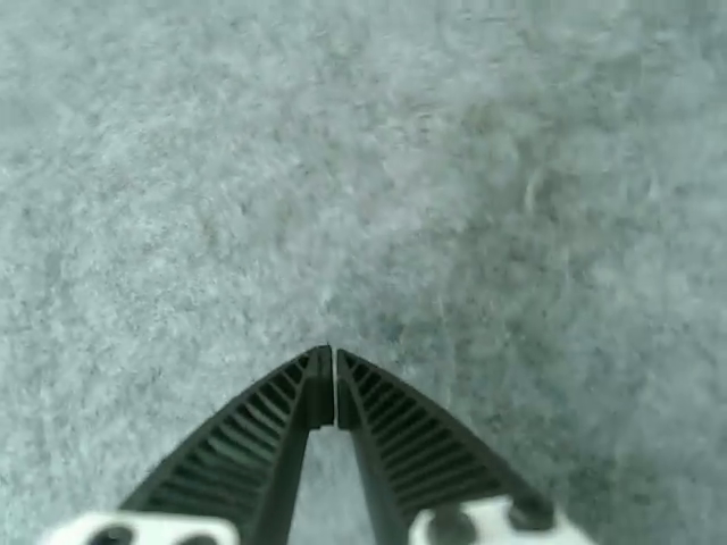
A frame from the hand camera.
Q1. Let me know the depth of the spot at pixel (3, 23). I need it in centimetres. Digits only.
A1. 24.6

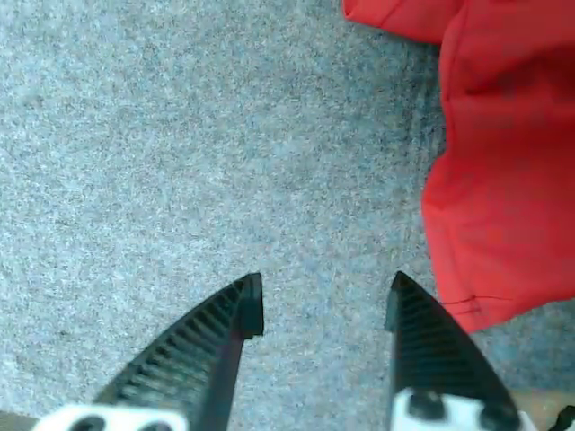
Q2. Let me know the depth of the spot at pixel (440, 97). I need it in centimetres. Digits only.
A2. 21.6

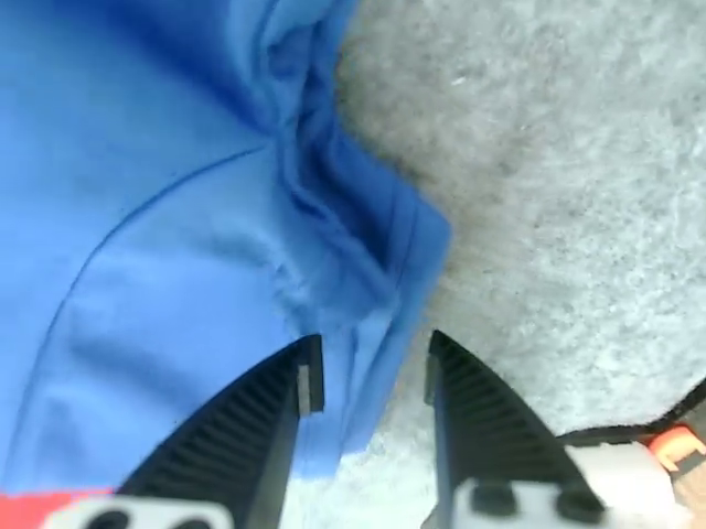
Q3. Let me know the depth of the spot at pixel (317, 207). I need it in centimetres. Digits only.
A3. 12.3

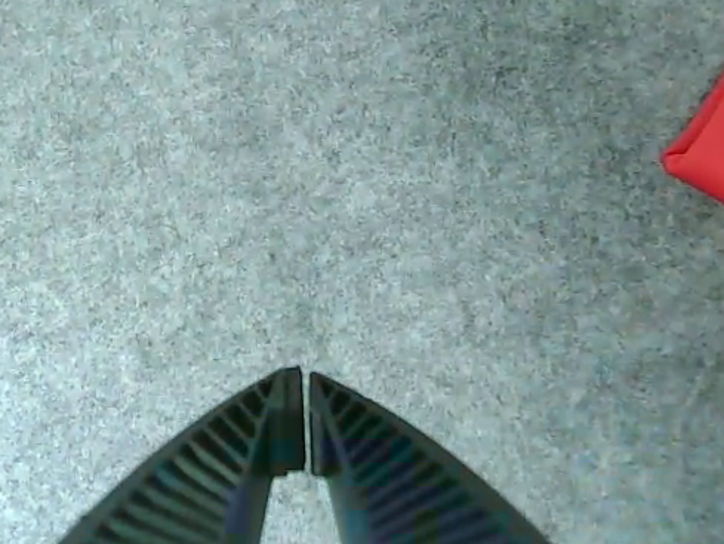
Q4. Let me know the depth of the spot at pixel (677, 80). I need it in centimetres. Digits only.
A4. 25.0

